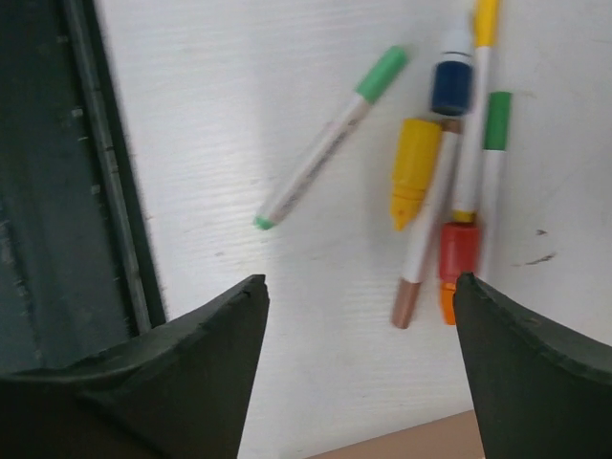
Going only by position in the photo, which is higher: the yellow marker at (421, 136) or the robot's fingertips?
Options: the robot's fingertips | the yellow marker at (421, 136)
the yellow marker at (421, 136)
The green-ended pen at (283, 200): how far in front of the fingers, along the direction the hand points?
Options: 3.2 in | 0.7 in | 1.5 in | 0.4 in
3.2 in
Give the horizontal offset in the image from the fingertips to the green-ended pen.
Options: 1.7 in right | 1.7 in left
1.7 in left
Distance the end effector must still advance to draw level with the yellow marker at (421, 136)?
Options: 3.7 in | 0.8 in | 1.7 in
3.7 in
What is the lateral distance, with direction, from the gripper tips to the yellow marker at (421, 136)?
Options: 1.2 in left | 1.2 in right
1.2 in right
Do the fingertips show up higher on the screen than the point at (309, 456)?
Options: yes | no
yes
